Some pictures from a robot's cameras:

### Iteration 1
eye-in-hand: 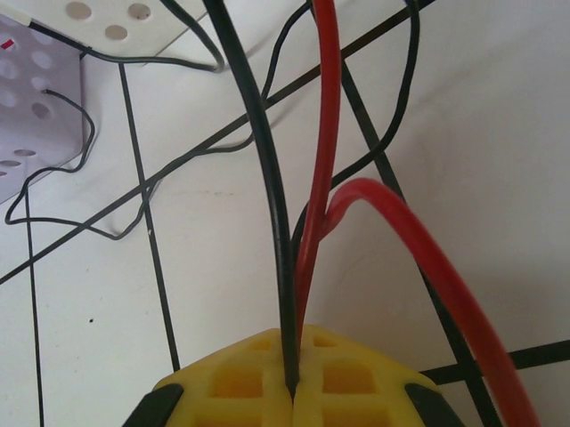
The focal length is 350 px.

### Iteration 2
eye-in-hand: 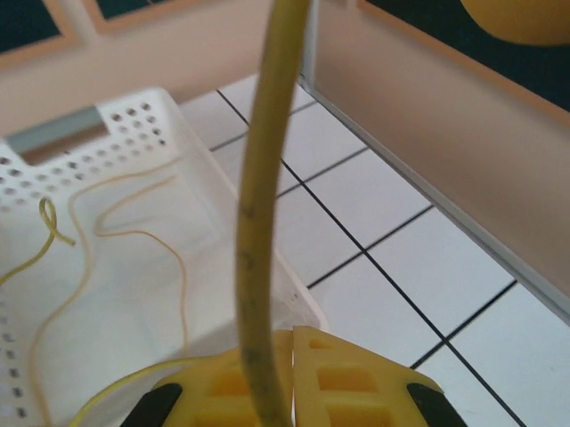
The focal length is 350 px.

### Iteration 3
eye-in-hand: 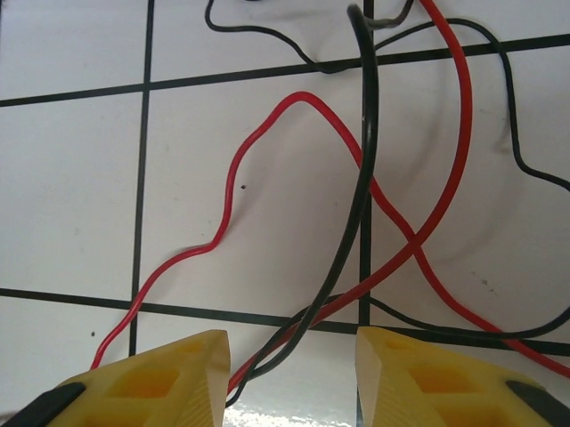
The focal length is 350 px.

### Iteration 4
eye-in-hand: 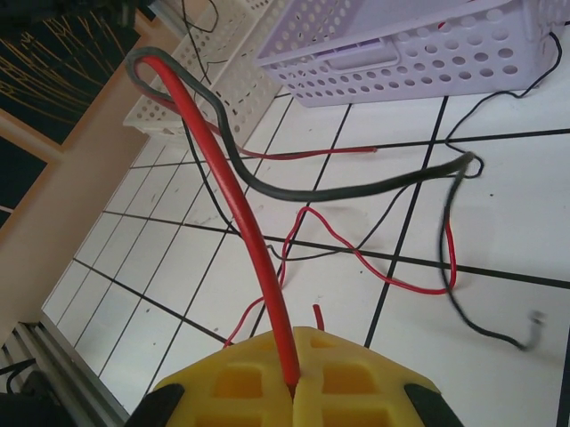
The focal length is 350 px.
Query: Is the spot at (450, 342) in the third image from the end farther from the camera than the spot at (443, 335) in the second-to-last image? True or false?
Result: true

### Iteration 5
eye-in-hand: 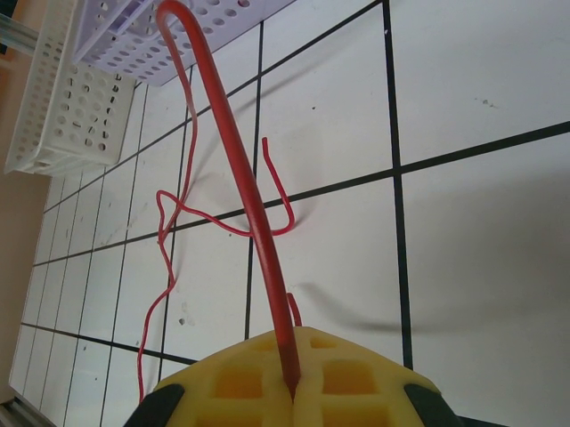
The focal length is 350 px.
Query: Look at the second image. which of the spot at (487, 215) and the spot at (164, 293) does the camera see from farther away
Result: the spot at (487, 215)
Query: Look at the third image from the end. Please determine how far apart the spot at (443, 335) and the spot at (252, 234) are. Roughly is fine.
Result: 8 cm
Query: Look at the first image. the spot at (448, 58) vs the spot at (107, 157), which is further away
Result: the spot at (107, 157)
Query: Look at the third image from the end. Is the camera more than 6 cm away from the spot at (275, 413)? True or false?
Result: true
